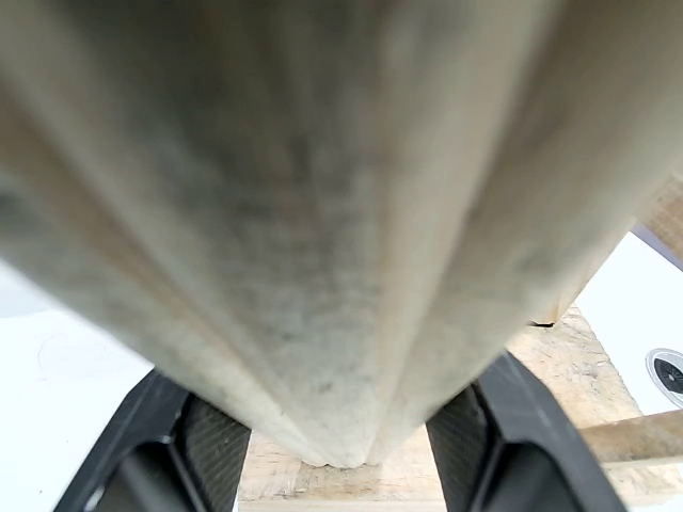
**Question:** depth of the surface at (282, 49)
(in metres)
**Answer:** 0.029 m

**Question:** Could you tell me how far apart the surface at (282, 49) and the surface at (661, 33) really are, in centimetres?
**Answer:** 3.6 cm

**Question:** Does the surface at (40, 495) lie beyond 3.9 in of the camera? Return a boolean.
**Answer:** True

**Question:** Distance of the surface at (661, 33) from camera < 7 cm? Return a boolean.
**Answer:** True

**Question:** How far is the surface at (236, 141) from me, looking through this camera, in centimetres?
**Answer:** 3.4 cm

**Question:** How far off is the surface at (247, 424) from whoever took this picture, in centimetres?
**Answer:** 7.4 cm

